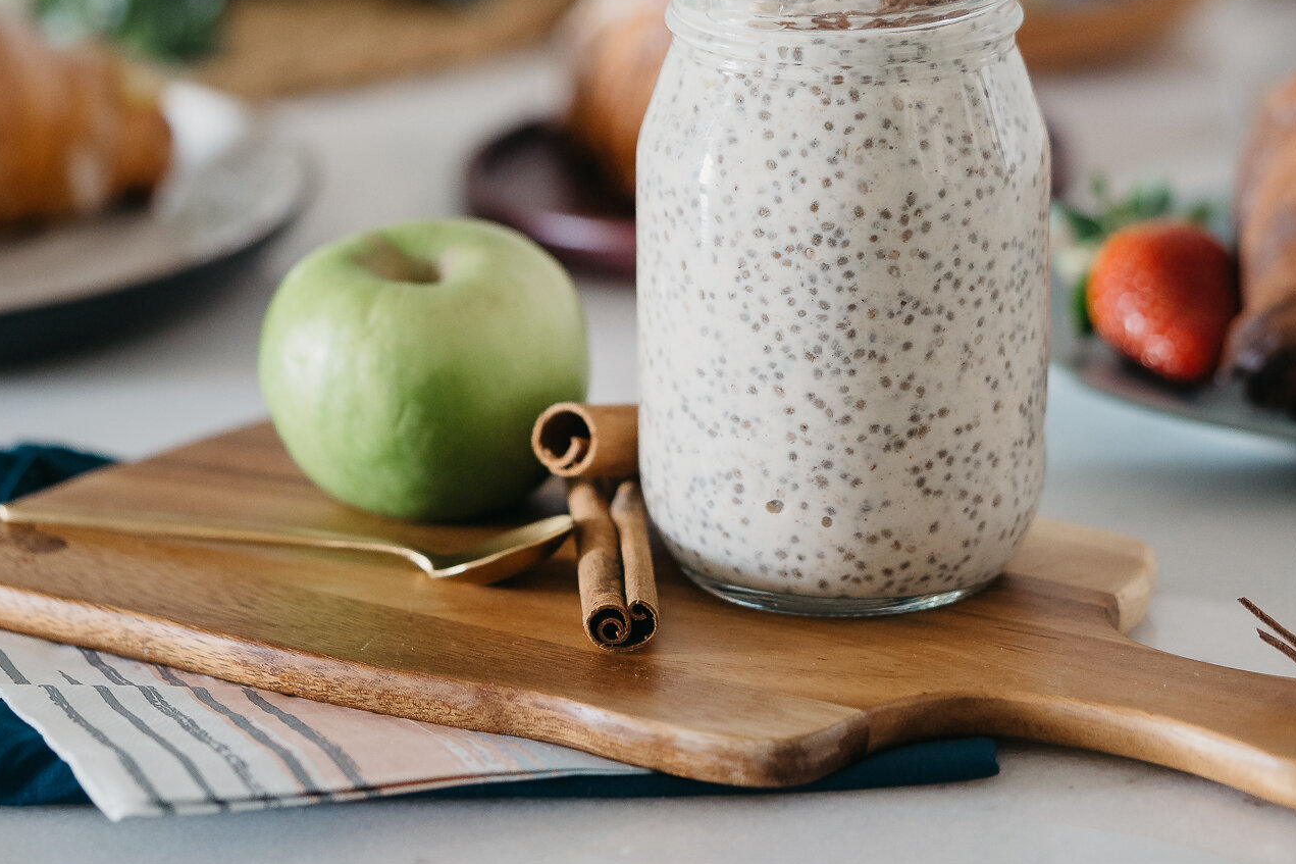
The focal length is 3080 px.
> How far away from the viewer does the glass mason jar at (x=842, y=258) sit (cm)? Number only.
59.8
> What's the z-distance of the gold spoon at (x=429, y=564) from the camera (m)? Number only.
0.645
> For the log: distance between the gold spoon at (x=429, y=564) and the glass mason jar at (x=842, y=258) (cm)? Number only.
11.5
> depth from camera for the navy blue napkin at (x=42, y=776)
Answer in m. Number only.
0.586
